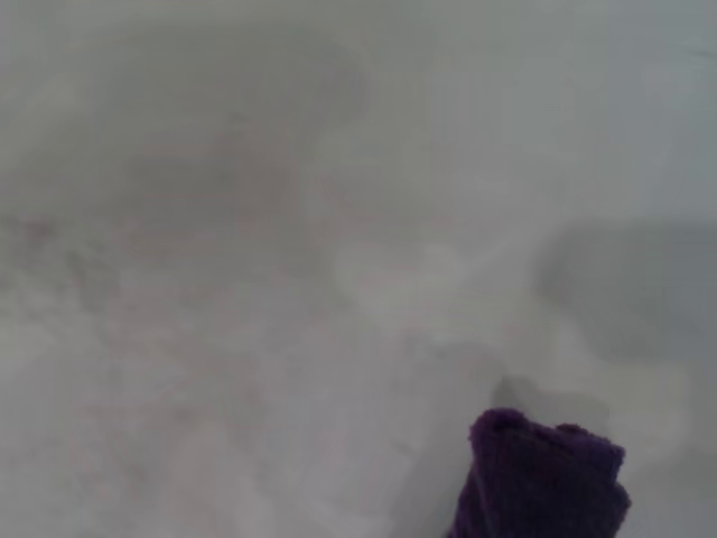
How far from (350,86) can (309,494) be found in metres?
0.153

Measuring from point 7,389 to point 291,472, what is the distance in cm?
10.2

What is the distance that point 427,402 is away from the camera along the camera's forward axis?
22.9 centimetres

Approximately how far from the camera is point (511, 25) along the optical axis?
0.908ft

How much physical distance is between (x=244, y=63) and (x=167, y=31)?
3.3cm

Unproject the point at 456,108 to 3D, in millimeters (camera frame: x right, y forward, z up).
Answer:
(35, 266, 64)

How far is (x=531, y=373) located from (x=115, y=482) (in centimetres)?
14.3

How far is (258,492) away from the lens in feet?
0.732

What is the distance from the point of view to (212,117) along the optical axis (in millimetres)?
263

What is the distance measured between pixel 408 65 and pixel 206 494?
0.176 m

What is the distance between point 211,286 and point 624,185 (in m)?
0.158

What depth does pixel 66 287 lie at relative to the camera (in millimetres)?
244

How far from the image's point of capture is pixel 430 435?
22.7cm

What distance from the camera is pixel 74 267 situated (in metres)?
0.246

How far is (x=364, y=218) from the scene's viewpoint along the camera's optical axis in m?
0.253

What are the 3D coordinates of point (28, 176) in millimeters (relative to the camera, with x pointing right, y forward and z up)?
(-126, 256, 35)

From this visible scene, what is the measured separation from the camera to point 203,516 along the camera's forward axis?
0.222m

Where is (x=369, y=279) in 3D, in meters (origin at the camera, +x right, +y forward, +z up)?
(0.001, 0.243, -0.003)
